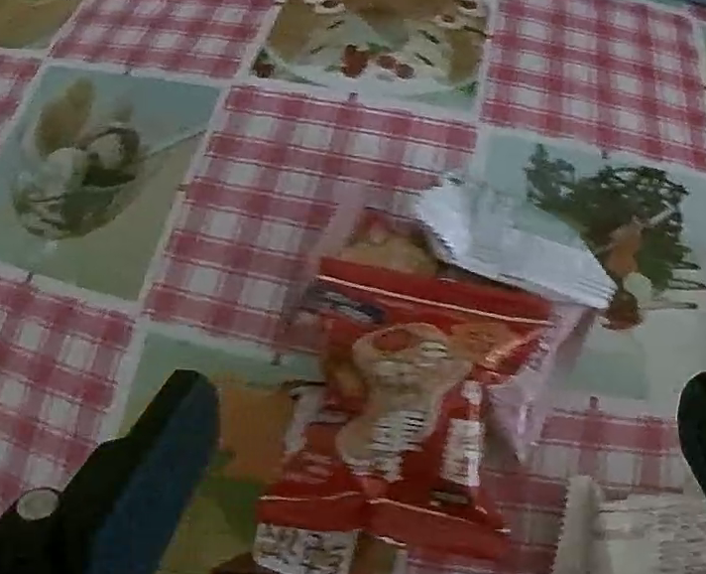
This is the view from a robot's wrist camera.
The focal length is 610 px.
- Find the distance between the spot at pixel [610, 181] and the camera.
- 25.6 centimeters
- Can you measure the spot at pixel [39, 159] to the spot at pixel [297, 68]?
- 14.0 centimeters
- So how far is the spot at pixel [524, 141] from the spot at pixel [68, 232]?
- 21.4 centimeters
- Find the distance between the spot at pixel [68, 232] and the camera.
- 25.5 centimeters
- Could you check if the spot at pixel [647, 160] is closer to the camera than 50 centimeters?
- Yes
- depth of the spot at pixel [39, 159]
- 27.2 centimeters
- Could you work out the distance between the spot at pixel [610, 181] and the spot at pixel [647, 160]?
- 2.5 centimeters
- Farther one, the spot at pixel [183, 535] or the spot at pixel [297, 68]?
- The spot at pixel [297, 68]
